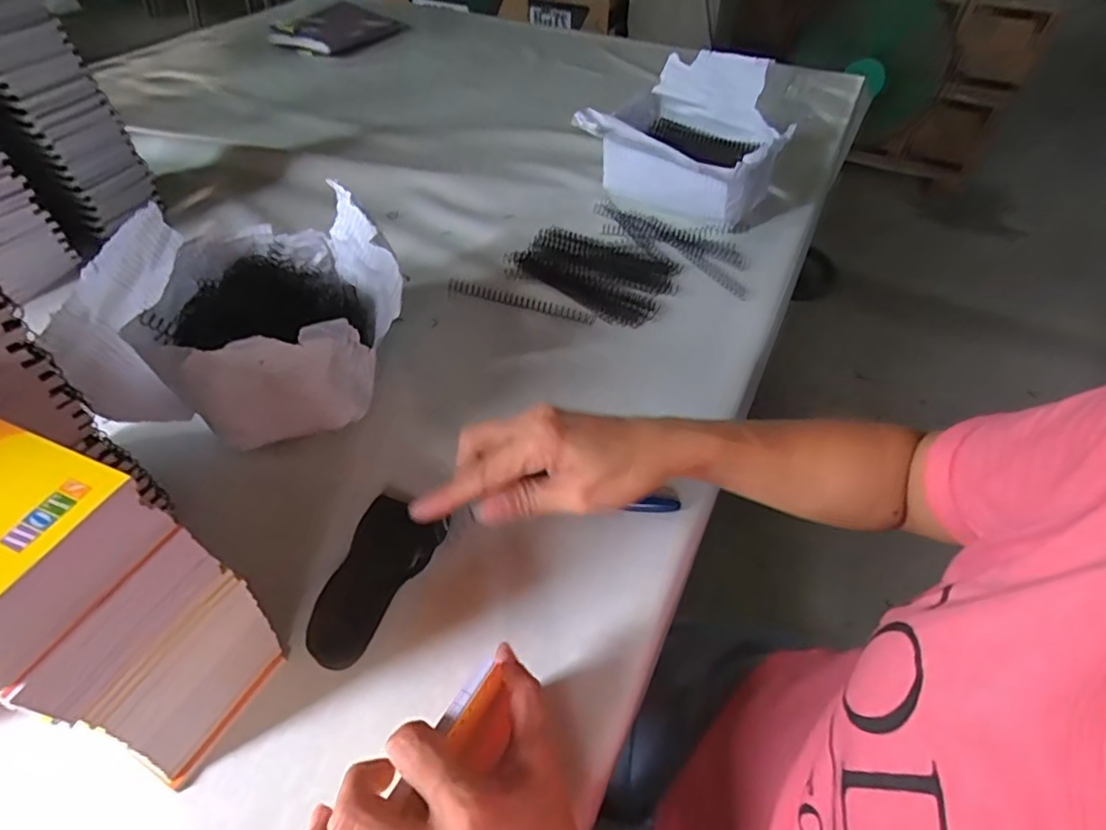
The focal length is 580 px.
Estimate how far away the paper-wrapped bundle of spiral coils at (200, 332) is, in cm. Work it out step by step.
Endpoints: (52, 316), (400, 313)
Actual size ~ 28.9 cm
Size in pixels = sqrt((400 - 52)**2 + (316 - 313)**2) = 348 px
Depth = focal length * actual size / size in pixels = 580 * 28.9 / 348 = 48.2 cm
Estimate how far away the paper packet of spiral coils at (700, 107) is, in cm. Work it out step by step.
Endpoints: (572, 124), (794, 124)
Actual size ~ 27.2 cm
Size in pixels = 794 - 572 = 222 px
Depth = focal length * actual size / size in pixels = 580 * 27.2 / 222 = 71.1 cm
